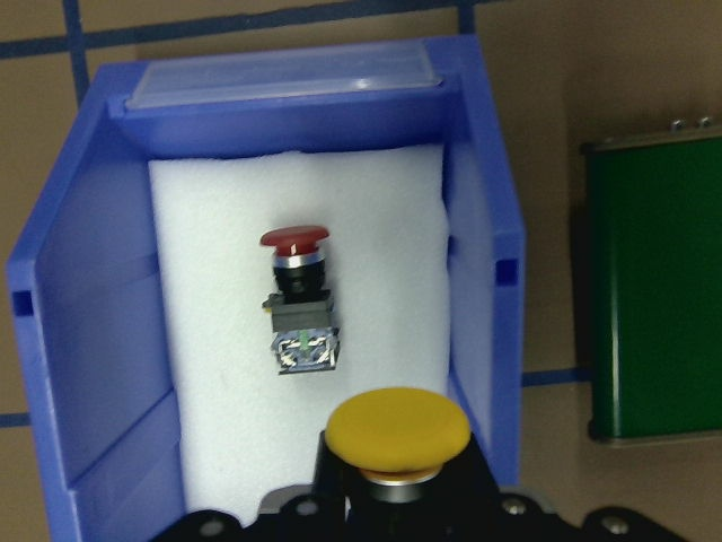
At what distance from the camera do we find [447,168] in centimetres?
29.5

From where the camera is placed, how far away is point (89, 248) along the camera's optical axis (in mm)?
252

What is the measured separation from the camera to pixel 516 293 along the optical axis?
0.686 ft

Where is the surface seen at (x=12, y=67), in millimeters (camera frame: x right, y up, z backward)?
(-223, 131, -330)

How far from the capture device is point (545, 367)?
0.35 m

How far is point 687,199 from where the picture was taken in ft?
0.88

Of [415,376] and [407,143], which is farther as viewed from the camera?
[415,376]

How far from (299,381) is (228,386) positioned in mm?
45

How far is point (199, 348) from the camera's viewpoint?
0.33 metres

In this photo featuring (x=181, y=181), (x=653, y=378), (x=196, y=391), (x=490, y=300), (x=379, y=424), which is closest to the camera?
(x=379, y=424)

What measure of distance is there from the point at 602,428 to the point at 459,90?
0.662 ft

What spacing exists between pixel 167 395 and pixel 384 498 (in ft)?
0.79

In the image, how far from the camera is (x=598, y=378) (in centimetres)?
29.4

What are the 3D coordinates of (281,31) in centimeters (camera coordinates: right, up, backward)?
(-5.1, 15.0, -32.3)

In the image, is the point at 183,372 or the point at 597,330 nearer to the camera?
the point at 597,330

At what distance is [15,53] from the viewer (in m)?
0.33

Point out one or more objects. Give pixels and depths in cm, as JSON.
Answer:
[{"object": "green belt", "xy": [654, 282], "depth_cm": 27.6}, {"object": "yellow button", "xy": [398, 428], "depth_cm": 13.7}]

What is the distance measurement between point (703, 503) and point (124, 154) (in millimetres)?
441
